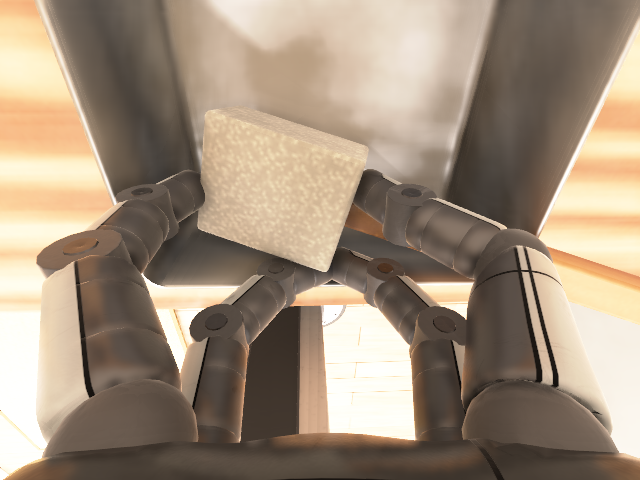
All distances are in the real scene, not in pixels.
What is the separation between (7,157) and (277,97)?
0.585 ft

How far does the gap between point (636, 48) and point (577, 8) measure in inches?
4.39

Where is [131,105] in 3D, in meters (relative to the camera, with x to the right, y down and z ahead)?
(-0.079, -0.056, 0.125)

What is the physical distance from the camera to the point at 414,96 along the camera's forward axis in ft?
0.591

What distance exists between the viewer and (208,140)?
110 mm

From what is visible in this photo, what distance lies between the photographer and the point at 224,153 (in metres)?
0.111

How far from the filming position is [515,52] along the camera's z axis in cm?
14.4

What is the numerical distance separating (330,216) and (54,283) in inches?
3.19

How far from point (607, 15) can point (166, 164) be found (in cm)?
18.9

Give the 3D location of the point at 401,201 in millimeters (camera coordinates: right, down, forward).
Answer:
(26, -12, 95)

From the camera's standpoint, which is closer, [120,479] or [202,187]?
[120,479]

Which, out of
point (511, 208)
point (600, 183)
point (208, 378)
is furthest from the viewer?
point (600, 183)

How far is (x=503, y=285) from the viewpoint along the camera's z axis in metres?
0.062

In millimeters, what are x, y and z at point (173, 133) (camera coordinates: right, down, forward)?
(-81, -59, 165)

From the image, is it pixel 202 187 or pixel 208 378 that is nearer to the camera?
pixel 208 378

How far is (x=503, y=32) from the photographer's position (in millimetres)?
153

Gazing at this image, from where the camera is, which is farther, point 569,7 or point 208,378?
point 569,7

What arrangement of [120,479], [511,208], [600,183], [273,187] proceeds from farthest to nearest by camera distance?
[600,183] → [511,208] → [273,187] → [120,479]

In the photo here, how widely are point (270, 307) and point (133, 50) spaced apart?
0.123 m

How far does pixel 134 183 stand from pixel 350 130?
124 mm

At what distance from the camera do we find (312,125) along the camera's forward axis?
0.187 m

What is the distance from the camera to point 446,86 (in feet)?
0.584

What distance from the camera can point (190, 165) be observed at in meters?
0.189
